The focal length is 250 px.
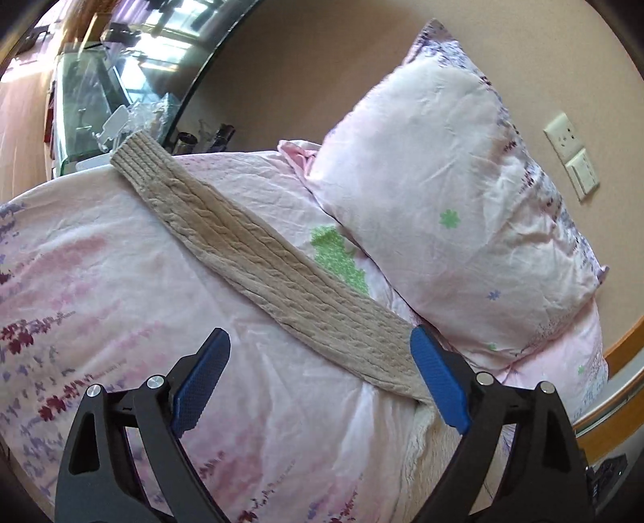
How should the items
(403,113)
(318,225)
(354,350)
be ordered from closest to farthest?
1. (354,350)
2. (403,113)
3. (318,225)

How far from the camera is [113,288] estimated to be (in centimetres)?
8.5

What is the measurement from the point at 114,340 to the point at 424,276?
267mm

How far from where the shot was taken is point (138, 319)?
88 mm

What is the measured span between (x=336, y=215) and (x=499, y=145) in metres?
0.19

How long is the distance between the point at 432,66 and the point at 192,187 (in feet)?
0.79

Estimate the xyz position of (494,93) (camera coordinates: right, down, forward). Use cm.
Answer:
(18.3, -17.9, 16.3)

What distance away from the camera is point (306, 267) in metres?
0.17

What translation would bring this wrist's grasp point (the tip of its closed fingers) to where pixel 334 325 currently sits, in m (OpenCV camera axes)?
(0.010, 0.005, 0.032)

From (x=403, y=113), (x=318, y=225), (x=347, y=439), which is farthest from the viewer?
(x=318, y=225)

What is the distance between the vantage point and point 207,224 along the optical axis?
0.14 m

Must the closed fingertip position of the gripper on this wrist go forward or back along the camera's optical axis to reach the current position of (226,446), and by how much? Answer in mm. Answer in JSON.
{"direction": "back", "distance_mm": 50}

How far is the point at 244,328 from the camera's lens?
127 mm

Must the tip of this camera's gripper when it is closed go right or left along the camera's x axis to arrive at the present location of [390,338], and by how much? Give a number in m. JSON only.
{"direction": "right", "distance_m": 0.057}

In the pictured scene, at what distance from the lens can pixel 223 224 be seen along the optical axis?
146mm

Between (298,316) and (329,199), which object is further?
(329,199)

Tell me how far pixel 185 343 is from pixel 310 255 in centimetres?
13.1

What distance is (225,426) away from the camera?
86 mm

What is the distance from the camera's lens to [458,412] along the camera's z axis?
61 millimetres

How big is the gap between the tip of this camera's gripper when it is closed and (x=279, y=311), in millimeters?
27

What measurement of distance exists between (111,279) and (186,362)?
5.7 centimetres

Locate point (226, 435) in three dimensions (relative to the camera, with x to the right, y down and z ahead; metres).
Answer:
(-0.039, 0.073, 0.084)

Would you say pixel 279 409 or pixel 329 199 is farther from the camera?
pixel 329 199

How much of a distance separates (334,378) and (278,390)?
4.3 centimetres

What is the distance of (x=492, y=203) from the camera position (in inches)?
7.63

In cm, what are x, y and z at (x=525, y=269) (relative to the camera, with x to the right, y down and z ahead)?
(22.7, 0.5, 20.7)

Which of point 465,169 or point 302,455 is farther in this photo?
point 465,169
